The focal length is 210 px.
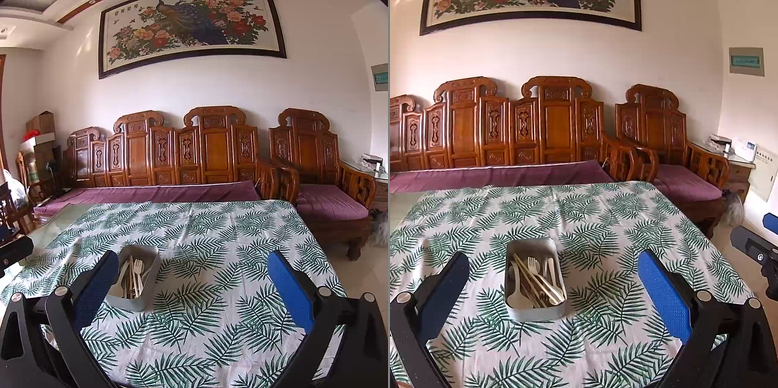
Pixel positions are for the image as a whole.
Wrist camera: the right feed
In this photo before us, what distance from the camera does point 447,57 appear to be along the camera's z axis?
1.109 meters

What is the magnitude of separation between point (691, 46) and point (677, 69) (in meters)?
0.361

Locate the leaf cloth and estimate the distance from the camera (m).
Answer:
[588,220], 0.713 m

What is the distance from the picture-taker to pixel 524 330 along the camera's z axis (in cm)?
33.9

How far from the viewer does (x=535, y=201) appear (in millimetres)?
797

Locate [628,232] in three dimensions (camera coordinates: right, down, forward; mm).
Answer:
(146, 123, 672)

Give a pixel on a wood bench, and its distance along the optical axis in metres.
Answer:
(493, 141), 1.398 metres

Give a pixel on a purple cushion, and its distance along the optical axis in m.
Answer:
[473,180], 1.185 m

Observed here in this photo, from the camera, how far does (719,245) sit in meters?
1.403

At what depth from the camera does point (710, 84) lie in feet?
5.470

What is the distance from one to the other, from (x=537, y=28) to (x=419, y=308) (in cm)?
175.1

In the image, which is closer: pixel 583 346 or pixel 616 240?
pixel 583 346

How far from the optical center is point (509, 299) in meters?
0.372

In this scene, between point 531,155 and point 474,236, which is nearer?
point 474,236

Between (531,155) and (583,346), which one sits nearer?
(583,346)

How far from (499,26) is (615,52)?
93.4 centimetres

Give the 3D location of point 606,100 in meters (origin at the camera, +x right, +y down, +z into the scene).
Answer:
(0.201, -0.742, 1.556)

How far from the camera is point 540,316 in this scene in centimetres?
35.5

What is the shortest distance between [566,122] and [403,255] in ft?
4.393

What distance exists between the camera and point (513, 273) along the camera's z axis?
1.477 ft

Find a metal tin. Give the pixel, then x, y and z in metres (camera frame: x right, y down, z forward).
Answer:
(535, 280), at (-0.107, 0.198, 0.440)
